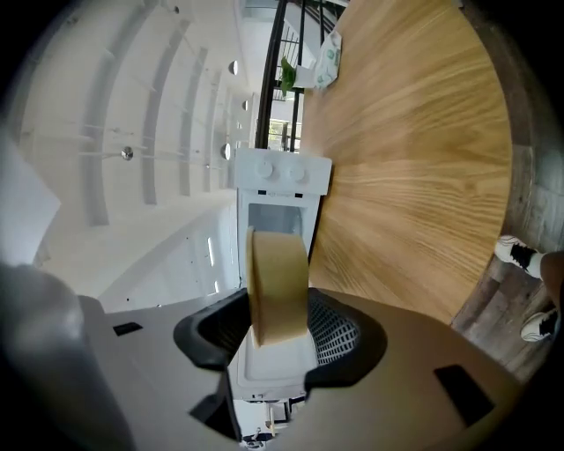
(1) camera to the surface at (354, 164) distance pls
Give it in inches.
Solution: It's roughly 9.9 inches from the lens.
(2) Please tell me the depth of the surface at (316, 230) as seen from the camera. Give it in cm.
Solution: 44.1 centimetres from the camera.
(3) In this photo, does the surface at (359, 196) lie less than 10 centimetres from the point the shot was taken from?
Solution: No
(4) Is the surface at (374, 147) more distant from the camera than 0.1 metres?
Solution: Yes
